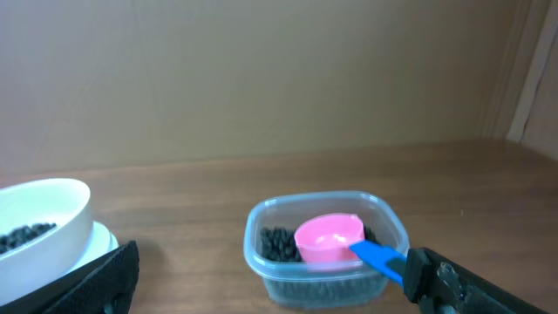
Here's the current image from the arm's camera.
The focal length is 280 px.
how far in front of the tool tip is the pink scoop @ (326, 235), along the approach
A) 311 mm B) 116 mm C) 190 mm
C
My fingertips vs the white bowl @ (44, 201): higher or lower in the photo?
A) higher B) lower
B
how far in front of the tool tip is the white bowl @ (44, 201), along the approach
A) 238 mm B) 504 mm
A
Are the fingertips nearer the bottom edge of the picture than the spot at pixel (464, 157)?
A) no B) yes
B
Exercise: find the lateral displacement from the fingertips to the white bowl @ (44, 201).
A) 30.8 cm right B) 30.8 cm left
B
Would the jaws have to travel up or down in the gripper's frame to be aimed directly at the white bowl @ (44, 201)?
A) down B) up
A
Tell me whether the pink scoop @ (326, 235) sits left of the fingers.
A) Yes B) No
B
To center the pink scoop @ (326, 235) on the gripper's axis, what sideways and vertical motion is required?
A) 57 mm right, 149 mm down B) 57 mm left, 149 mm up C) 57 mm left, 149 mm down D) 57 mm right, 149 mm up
A
